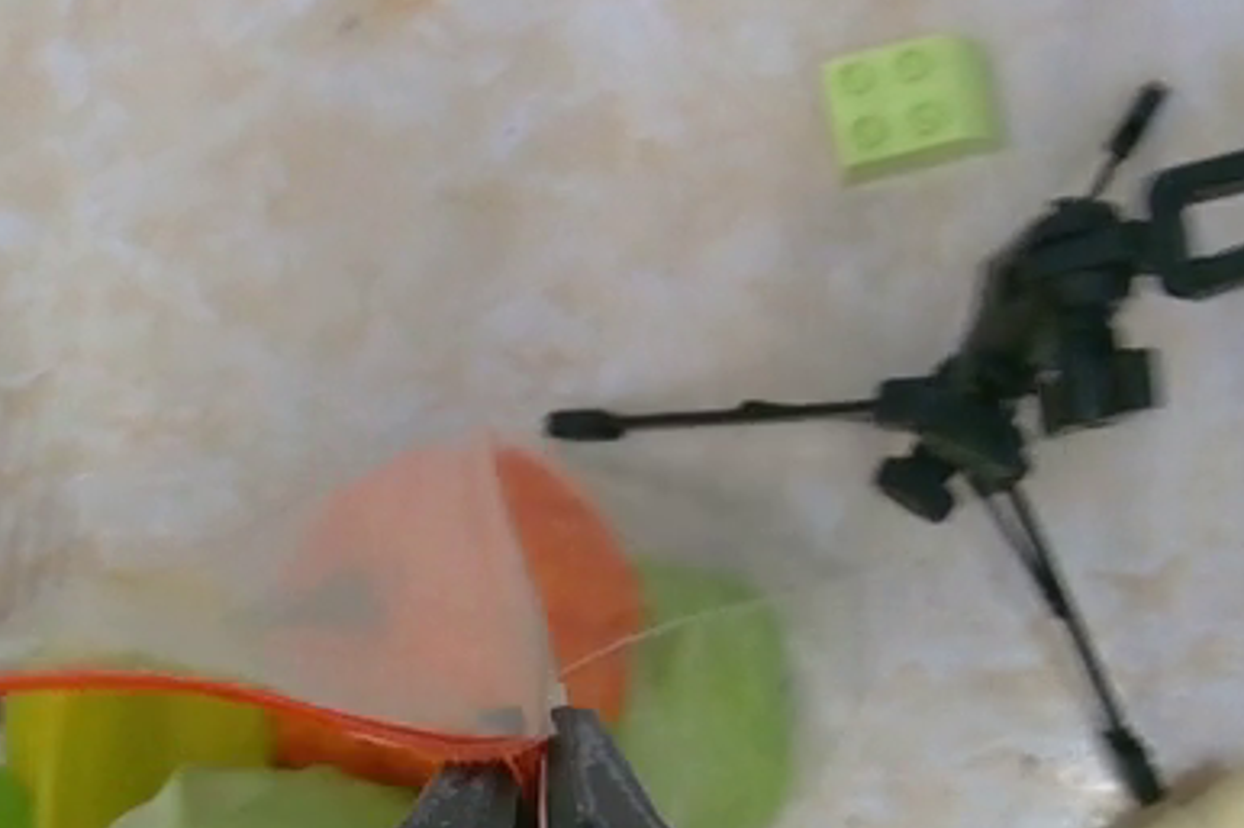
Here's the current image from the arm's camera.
<question>gripper aperture needed for the green block?
(A) 1 cm
(B) 2 cm
(C) 10 cm
(D) 5 cm</question>
<answer>(D) 5 cm</answer>
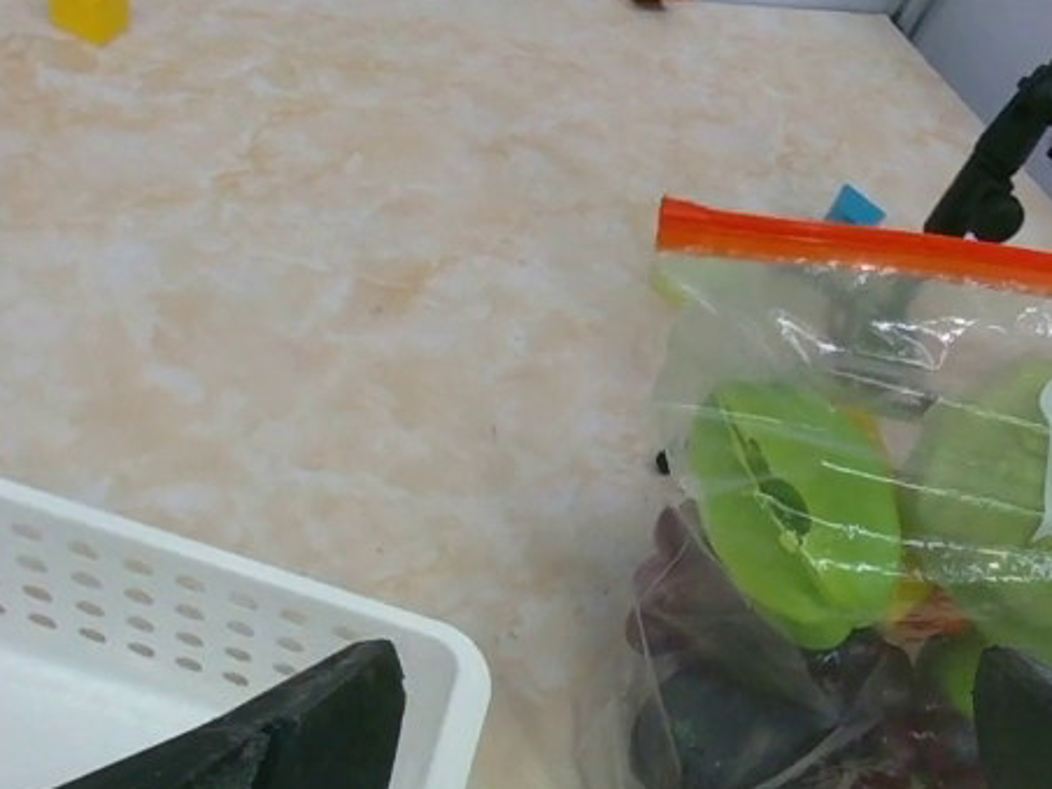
<question>gripper aperture needed for the food near (797, 496)?
(A) 10 cm
(B) 20 cm
(C) 39 cm
(D) 5 cm</question>
<answer>(D) 5 cm</answer>
